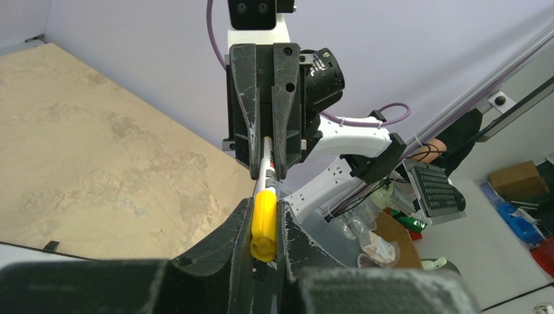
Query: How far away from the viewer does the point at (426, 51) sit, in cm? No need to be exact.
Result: Approx. 71 cm
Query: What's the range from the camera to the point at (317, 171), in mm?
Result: Approx. 963 mm
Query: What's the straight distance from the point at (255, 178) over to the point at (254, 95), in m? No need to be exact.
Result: Approx. 0.07 m
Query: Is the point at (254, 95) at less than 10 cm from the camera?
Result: No
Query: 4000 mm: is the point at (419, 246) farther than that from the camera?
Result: No
